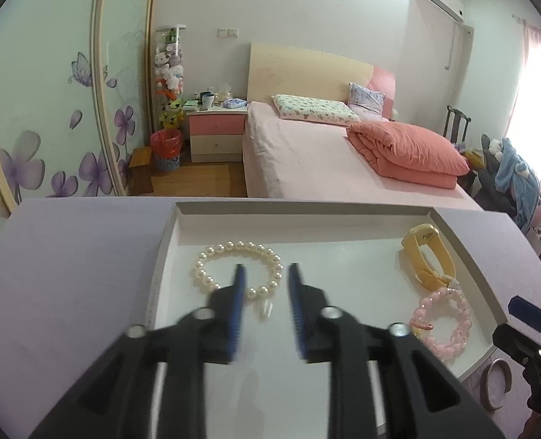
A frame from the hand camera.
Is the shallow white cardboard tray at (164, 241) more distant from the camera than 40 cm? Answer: No
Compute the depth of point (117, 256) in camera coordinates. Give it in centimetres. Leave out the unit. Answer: 18.3
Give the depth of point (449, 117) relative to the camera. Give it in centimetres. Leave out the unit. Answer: 170.7
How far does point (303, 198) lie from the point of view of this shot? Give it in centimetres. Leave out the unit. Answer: 83.0
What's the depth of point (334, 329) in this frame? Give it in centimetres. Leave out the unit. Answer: 7.2
